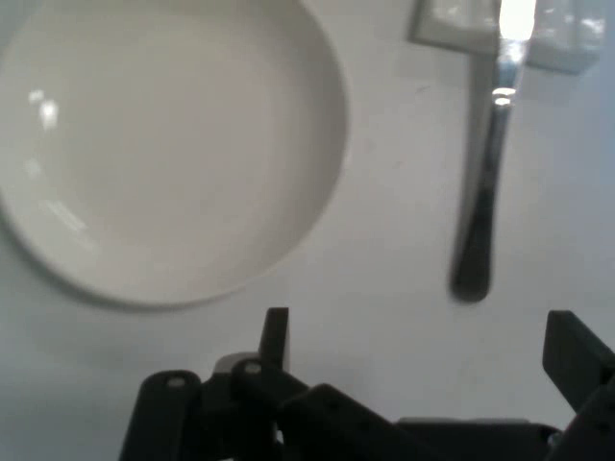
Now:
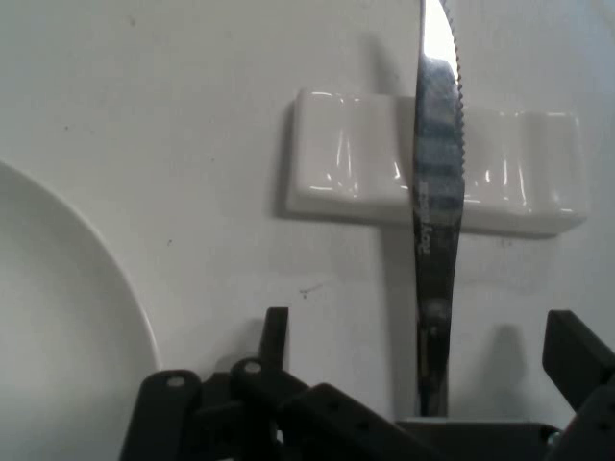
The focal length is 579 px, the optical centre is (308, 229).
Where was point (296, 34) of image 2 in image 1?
out of view
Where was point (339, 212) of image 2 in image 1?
[448, 40]
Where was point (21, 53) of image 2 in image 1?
out of view
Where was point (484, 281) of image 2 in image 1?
[532, 96]
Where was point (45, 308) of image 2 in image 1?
[273, 74]
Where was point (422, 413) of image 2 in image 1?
[486, 163]
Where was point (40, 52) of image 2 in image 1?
out of view
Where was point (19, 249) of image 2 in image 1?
[260, 37]
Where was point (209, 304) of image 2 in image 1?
[362, 89]
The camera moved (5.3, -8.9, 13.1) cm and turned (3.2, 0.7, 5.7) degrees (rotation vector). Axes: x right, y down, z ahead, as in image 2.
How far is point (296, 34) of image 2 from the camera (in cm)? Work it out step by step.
In image 1: out of view, so can't triangulate
Depth by eye ≈ 22.2 cm
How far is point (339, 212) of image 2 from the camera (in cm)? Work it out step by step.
In image 1: (448, 40)
Lens distortion: small
Without the rotation = (448, 40) rotated by (-3.2, -0.7, -5.7) degrees = (421, 63)
Parallax in y = 63 - 212 = -149 px
Pixels from centre = 63 - 229 = -166 px
Depth = (focal length × move down - pixels from centre × move ahead) / parallax = (579 × (-8.9) - (-166) × 13.1) / (-149) = (-5153.1 - (-2174.6)) / (-149) = -2978.5 / (-149) = 20.0 cm
